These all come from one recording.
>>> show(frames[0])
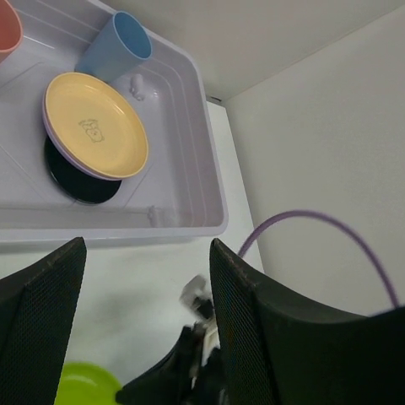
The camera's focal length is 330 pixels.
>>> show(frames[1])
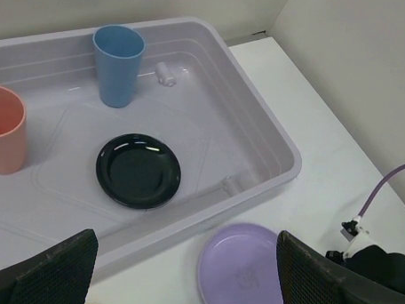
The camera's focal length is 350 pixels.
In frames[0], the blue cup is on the left.
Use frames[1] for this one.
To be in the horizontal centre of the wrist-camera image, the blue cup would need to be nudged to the right.
